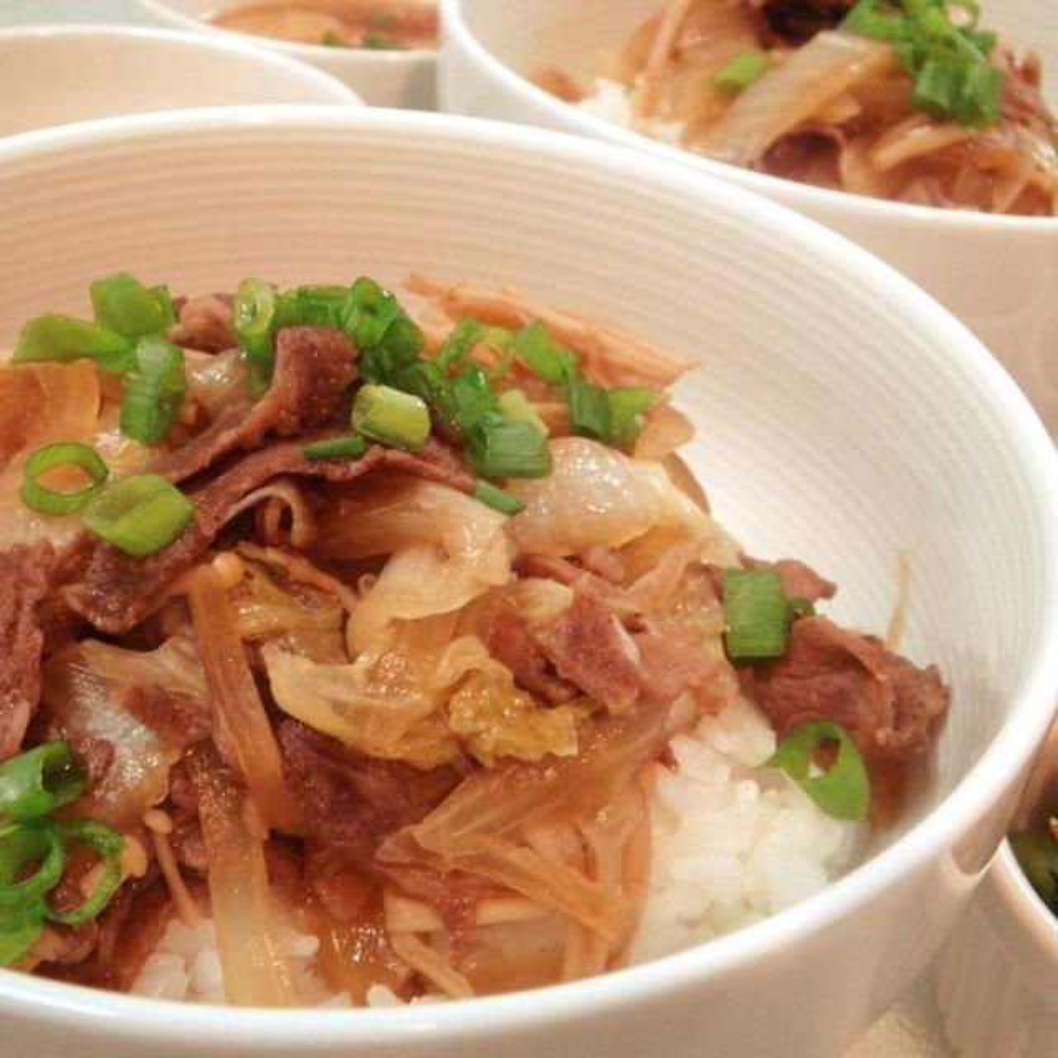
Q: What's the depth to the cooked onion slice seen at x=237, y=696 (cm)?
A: ~25cm
